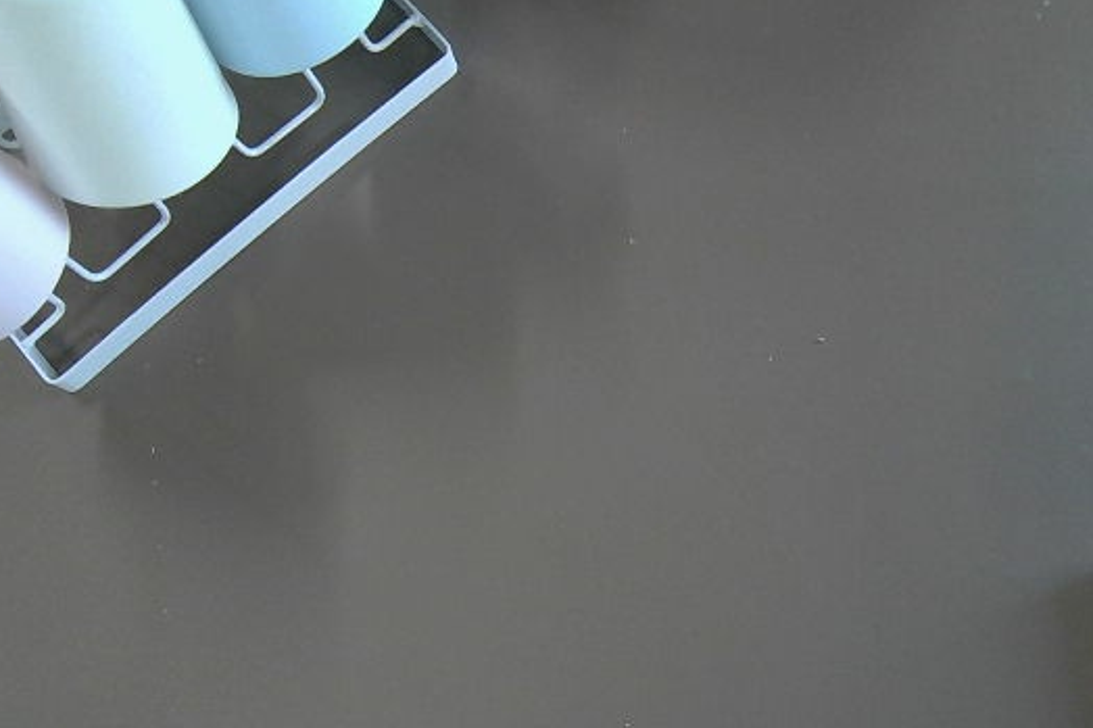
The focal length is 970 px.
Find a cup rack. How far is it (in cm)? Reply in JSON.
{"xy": [153, 255], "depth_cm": 42.5}
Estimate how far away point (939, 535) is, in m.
0.378
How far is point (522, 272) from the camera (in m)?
0.415
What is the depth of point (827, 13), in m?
0.429
